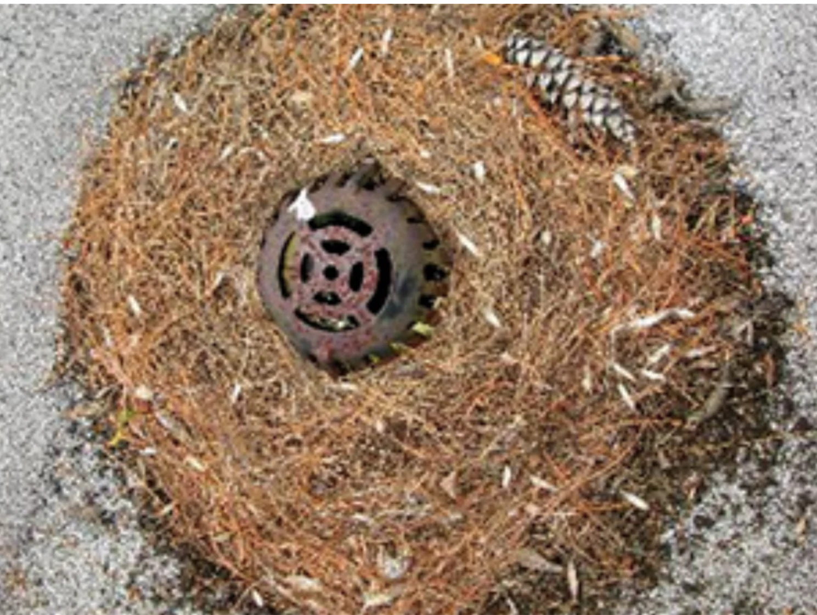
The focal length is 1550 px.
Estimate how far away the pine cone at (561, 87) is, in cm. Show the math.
Edge pixels: (507, 36), (634, 140)
Real size ≈ 22.2 cm
Size in pixels = √((634 - 507)² + (140 - 36)²) = 164 px
Distance from the camera = focal length × real size / size in pixels = 1550 × 22.2 / 164 = 209.8 cm
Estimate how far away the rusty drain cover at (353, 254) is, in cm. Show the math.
Edge pixels: (295, 189), (392, 357)
Real size ≈ 26.1 cm
Size in pixels = √((392 - 295)² + (357 - 189)²) = 194 px
Distance from the camera = focal length × real size / size in pixels = 1550 × 26.1 / 194 = 208.5 cm
